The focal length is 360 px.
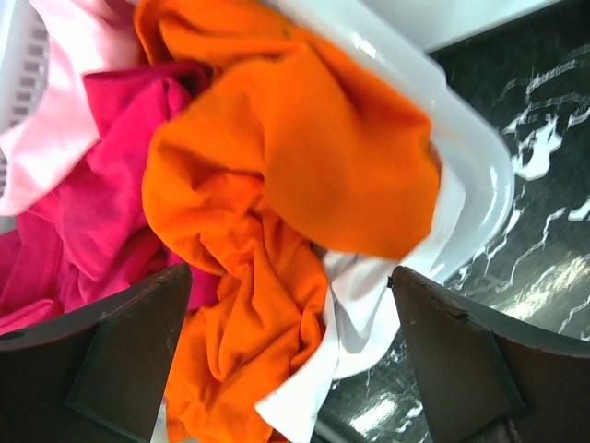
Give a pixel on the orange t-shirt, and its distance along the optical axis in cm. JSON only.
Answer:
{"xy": [295, 157], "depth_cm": 14.9}

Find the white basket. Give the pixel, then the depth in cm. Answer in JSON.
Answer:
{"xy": [462, 138], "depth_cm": 14.7}

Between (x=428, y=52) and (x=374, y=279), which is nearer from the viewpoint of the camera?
(x=374, y=279)

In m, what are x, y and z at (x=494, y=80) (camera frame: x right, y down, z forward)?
(0.126, -0.092, 0.227)

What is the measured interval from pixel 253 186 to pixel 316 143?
0.164ft

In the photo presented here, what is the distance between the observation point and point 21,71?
0.21 m

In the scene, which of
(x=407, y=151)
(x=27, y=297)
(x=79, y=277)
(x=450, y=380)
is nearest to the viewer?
(x=450, y=380)

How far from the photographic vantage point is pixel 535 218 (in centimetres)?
24.9

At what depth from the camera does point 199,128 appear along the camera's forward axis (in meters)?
0.16

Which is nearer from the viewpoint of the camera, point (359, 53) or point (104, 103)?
point (359, 53)

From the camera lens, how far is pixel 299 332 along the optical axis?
0.20 m

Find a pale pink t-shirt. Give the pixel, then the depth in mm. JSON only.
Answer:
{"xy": [55, 83], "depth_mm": 195}

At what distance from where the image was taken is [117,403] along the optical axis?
90mm

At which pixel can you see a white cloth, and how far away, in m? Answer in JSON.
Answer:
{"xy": [359, 314], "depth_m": 0.177}

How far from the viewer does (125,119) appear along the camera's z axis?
0.593 feet

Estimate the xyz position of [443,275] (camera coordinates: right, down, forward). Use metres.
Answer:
(0.069, 0.024, 0.169)

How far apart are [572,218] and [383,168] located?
185 millimetres

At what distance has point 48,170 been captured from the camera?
0.20m

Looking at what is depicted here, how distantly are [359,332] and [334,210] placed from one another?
6.6cm

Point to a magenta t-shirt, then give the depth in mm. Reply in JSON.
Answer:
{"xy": [100, 203], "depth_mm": 193}

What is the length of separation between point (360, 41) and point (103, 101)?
12.4 cm

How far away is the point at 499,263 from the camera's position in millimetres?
267
